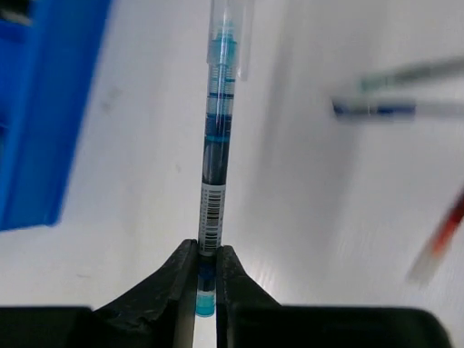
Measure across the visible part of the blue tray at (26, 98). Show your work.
Physical size ≈ 18.1 cm
Opposite edges: (21, 25), (21, 227)
Size in pixels = 227 − 25 = 202 px
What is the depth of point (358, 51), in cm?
28.9
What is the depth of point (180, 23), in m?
0.31
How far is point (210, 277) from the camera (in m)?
0.10
